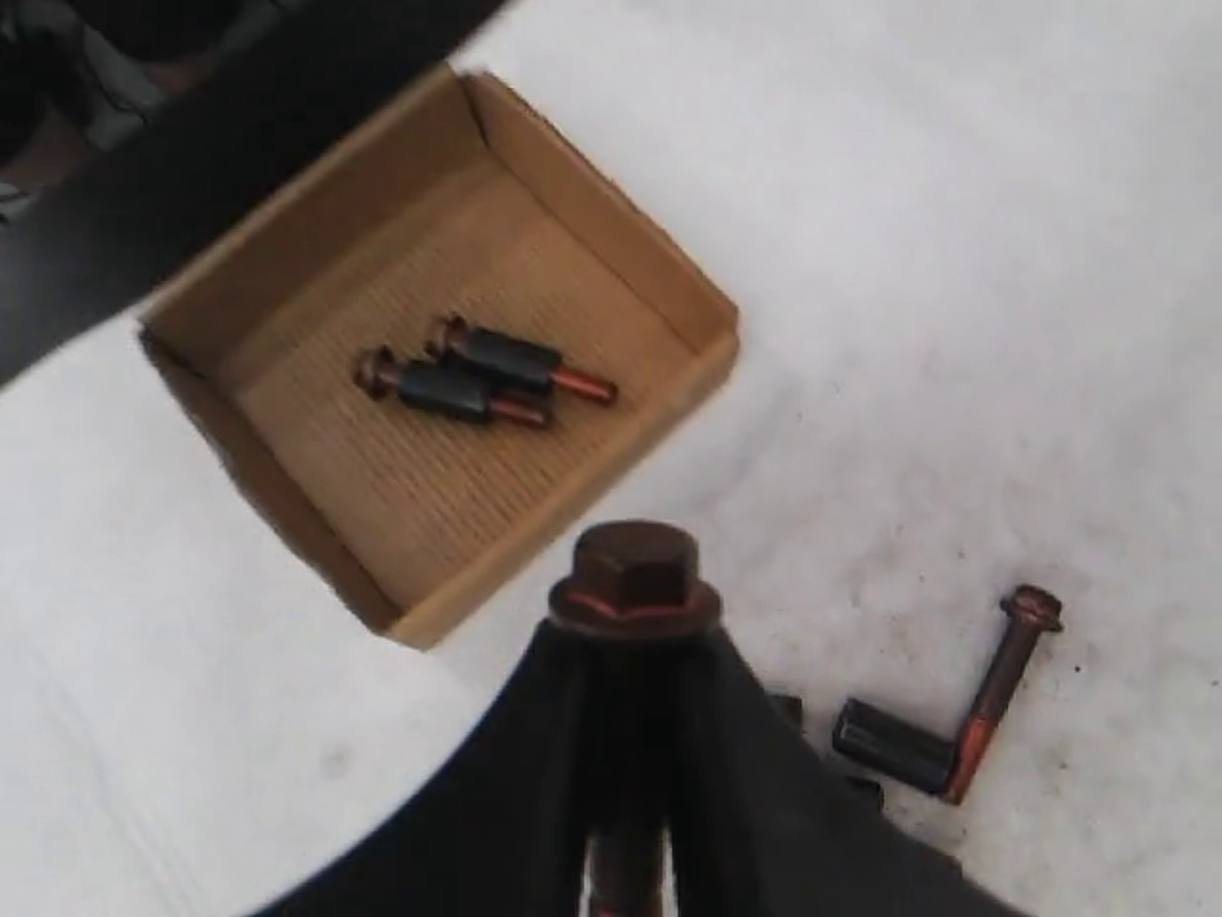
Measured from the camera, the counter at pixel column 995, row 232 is 36.7 centimetres away.
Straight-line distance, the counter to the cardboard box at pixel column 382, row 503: 25.6 centimetres.
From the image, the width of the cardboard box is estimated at 16.6 centimetres.
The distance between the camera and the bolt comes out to 10.1 centimetres.
